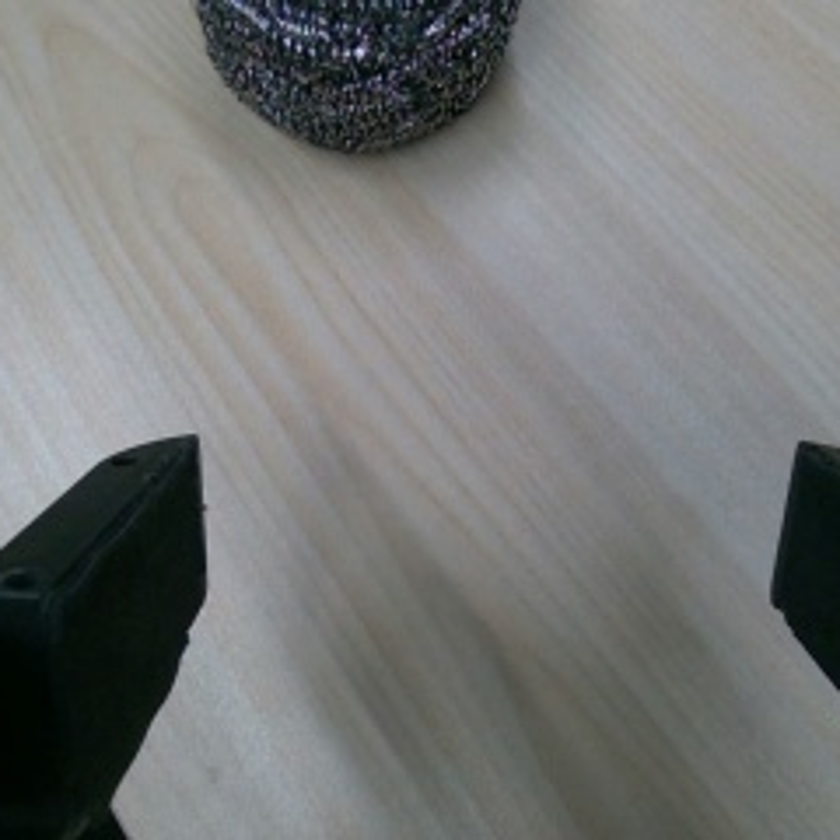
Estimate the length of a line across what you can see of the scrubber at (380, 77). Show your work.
Physical size ≈ 4.9 cm
Opposite edges: (222, 77), (491, 77)
Size in pixels = 491 - 222 = 269 px
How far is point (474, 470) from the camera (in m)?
0.134
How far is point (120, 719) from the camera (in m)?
0.072
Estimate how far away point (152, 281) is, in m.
0.148
